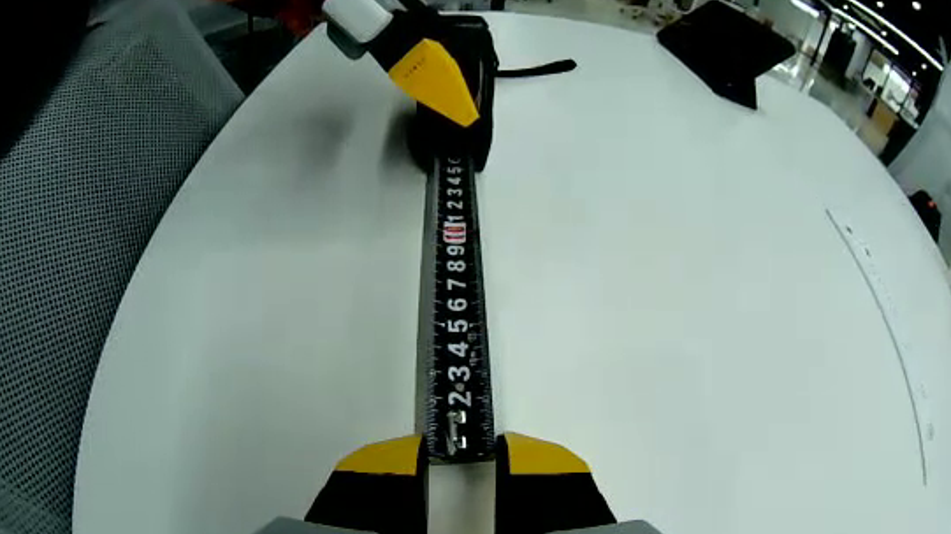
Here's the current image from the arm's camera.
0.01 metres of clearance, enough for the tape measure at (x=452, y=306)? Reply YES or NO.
NO

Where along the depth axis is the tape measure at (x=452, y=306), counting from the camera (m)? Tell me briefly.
0.144 metres or so.

